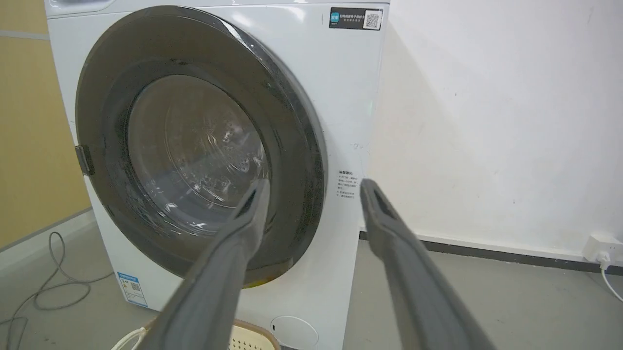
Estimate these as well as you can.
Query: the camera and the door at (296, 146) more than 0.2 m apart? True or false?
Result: True
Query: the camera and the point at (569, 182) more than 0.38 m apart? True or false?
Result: True
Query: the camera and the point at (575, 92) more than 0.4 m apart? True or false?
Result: True
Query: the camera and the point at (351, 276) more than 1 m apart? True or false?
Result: False
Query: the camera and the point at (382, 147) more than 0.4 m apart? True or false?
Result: True
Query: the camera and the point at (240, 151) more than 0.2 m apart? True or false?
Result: True
